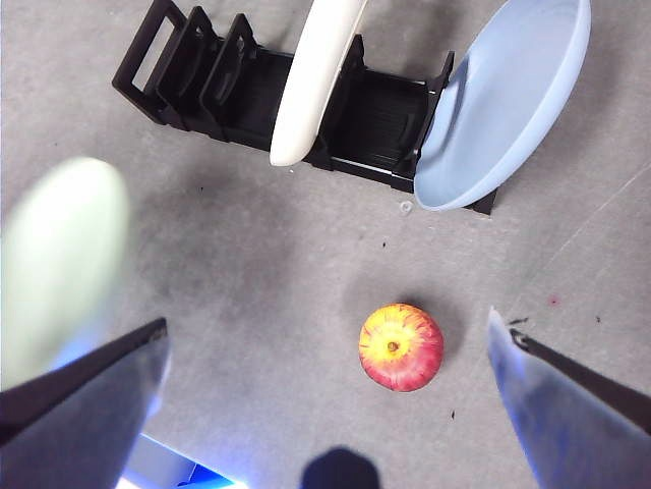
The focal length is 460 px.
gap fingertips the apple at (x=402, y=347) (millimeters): 243
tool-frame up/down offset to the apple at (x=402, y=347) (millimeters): down: 137
